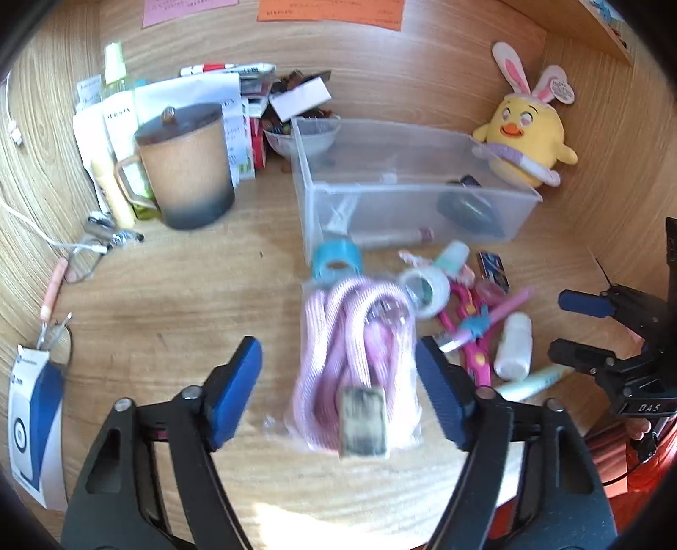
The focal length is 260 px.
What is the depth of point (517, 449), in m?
0.123
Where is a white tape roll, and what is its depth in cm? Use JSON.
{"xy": [426, 283], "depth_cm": 17.2}
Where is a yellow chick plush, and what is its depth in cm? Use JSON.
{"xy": [525, 130], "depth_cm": 28.8}
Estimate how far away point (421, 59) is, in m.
0.295
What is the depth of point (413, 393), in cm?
13.3
